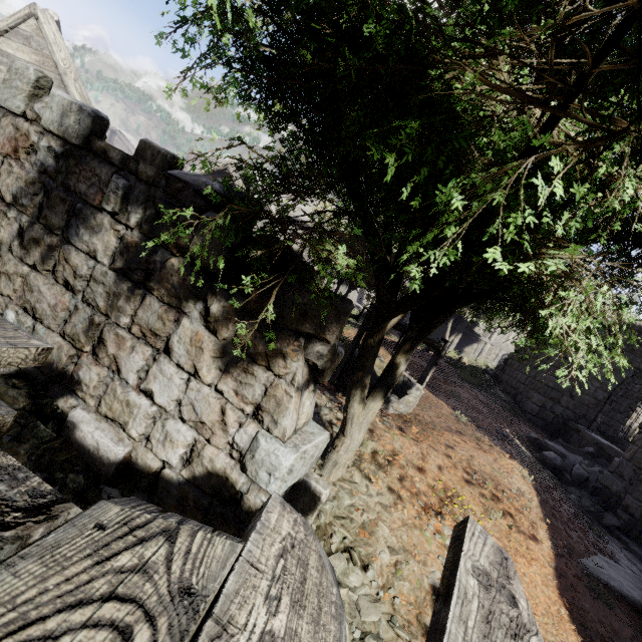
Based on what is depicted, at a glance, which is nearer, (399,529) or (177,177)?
(177,177)

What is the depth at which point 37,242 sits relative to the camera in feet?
10.2

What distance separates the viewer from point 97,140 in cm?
290

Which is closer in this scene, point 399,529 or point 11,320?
point 11,320

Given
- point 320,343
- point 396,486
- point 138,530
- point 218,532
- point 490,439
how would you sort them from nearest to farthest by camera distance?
point 138,530
point 218,532
point 320,343
point 396,486
point 490,439

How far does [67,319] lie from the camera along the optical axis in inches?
120

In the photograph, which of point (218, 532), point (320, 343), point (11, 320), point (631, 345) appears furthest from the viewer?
point (631, 345)

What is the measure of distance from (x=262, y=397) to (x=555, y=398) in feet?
46.2

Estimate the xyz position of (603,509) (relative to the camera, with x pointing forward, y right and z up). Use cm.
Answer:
(764, 672, -448)

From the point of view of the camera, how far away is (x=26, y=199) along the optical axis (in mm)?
3111

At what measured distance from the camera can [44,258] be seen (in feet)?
10.1

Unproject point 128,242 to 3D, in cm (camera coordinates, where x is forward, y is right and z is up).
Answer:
(286, -171, 70)

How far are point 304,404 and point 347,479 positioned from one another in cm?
198

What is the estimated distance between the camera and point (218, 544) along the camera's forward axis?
1.13m

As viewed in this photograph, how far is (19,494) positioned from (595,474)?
1189 cm

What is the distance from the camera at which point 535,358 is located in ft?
48.2

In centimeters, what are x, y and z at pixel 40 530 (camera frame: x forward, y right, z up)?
(90, -79, -59)

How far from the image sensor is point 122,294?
290 centimetres

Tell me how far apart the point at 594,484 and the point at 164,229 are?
11.2 metres

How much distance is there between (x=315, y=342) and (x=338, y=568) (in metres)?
2.33

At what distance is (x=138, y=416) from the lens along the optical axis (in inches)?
114

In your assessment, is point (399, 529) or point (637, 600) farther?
point (637, 600)

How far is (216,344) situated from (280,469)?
113 centimetres
